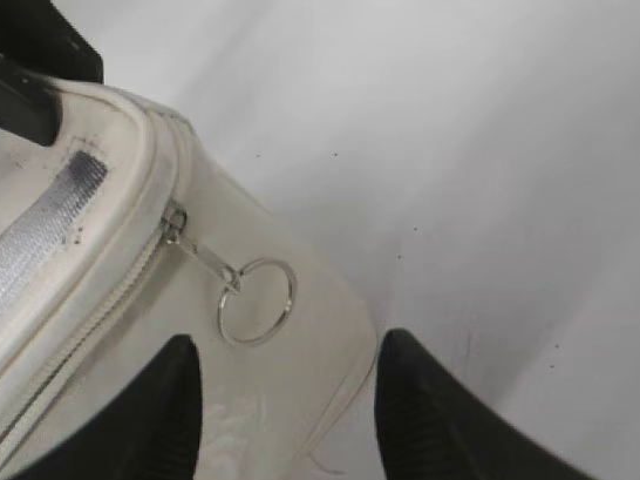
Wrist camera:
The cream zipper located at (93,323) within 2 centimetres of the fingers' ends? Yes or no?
no

